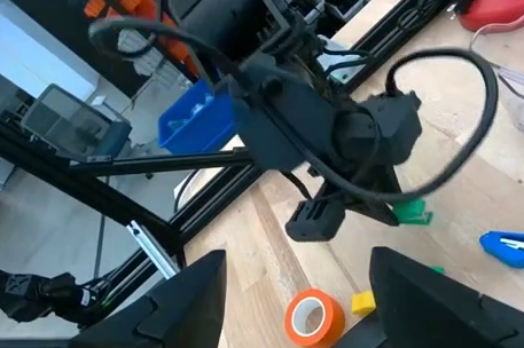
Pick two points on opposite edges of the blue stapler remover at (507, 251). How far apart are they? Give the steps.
Physical size ≈ 3.0 cm
Opposite edges: (507, 231), (507, 266)
Apparent size = 266 - 231 = 35 px
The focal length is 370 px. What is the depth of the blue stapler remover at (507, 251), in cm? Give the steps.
Depth = focal length · physical size / apparent size = 370 · 3.0 / 35 = 31.7 cm
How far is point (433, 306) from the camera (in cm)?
7.3
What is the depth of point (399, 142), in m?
0.277
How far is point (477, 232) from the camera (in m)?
0.351
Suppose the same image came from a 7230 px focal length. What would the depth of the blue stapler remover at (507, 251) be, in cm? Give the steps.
Depth = focal length · physical size / apparent size = 7230 · 3.0 / 35 = 619.7 cm
